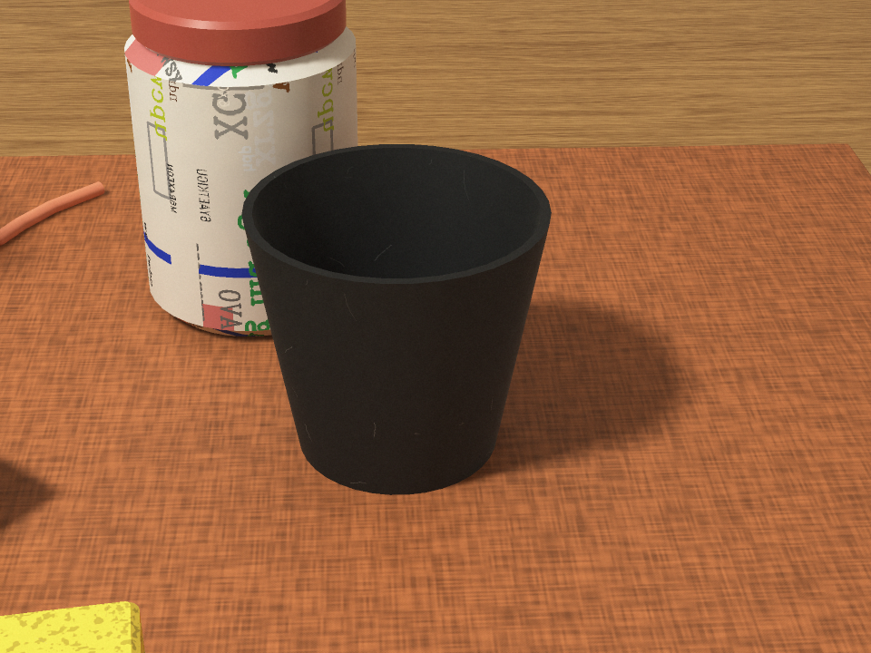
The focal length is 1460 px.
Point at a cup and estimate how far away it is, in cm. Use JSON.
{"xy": [396, 344], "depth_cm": 40.9}
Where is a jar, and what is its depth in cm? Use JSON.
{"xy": [227, 134], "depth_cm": 48.0}
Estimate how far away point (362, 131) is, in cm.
232.2
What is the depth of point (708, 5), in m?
2.853
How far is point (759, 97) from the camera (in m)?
2.459
